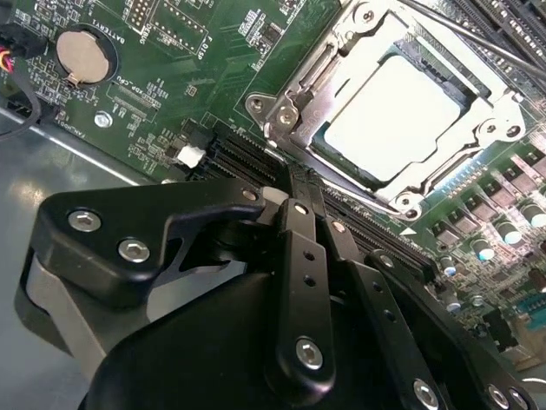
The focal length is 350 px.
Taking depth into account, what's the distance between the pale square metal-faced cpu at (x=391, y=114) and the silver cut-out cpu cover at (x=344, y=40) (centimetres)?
3.4 centimetres
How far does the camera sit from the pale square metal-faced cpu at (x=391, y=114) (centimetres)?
13.5 centimetres
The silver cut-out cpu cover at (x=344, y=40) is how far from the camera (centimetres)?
12.4 centimetres
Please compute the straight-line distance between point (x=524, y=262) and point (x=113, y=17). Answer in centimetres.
23.2 centimetres
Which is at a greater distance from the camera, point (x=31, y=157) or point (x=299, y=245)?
Point (x=31, y=157)
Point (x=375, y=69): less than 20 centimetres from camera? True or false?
True
